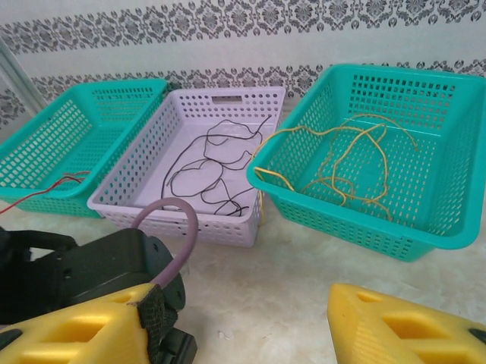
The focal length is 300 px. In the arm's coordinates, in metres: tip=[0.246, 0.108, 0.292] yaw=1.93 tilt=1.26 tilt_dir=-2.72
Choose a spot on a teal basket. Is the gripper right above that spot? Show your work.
Teal basket: pixel (433, 200)
Spot straight below the gripper: below the picture
Offset right in the picture ≈ 0.235 m
Offset up in the picture ≈ 0.254 m
Picture right, in the arm's axes = (cos(yaw), sin(yaw)) = (cos(1.93), sin(1.93)) = (-0.352, 0.936)
Picture up, in the arm's axes = (-sin(yaw), cos(yaw)) = (-0.936, -0.352)
Move = offset right · picture right + offset up · picture up = 0.235 · (-0.352, 0.936) + 0.254 · (-0.936, -0.352) = (-0.320, 0.131) m
New position = tip + move = (0.246, 0.108) + (-0.320, 0.131) = (-0.074, 0.239) m
Distance to move = √((-0.320)² + 0.131²) = 0.346 m
Lined up (within 0.02 m)? 0.346 ≥ 0.02, so no
